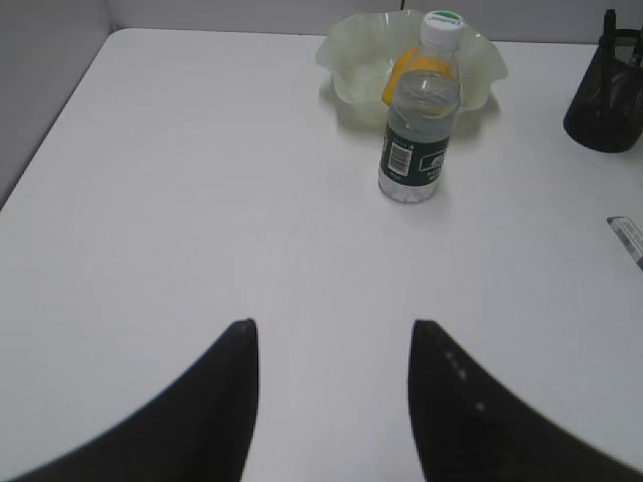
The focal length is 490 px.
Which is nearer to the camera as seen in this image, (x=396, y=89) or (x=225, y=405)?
(x=225, y=405)

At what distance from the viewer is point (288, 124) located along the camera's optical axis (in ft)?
1.824

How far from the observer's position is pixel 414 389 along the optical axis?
11.2cm

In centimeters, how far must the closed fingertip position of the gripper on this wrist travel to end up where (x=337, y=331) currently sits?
26.8

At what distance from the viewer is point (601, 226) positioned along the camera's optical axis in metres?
0.466

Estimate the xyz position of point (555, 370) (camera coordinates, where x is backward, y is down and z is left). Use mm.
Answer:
(-369, 108, -173)

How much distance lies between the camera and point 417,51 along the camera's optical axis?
40.5 cm

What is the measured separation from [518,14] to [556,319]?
1.471 feet

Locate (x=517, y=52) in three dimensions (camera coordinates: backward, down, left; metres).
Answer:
(-0.670, -0.230, -0.264)

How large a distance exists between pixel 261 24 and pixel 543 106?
14.93 inches

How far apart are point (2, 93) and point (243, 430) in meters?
0.479

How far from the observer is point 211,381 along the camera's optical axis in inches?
3.48

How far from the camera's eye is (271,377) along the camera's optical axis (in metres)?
0.358

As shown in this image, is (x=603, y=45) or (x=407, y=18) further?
(x=407, y=18)

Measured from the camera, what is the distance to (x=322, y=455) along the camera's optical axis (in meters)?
0.324

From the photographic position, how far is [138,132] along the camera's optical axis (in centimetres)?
53.9

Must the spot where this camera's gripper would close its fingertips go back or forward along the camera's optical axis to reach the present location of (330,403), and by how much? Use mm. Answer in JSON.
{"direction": "forward", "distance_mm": 227}

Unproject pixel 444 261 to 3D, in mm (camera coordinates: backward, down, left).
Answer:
(-432, 33, -108)

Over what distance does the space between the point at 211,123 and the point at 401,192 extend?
231mm

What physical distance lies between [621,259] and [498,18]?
38.1 centimetres

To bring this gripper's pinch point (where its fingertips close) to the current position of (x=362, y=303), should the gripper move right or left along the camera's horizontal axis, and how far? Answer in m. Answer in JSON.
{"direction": "right", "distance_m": 0.030}

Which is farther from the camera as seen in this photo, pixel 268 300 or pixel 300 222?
pixel 300 222

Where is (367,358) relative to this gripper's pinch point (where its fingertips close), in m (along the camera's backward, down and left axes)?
(-0.250, 0.066, -0.032)

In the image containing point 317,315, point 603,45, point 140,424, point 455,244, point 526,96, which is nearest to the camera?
point 140,424

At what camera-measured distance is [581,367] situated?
37.0cm

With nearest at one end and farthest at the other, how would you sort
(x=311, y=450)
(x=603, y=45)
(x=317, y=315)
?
(x=311, y=450)
(x=317, y=315)
(x=603, y=45)

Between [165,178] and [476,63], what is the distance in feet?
1.239
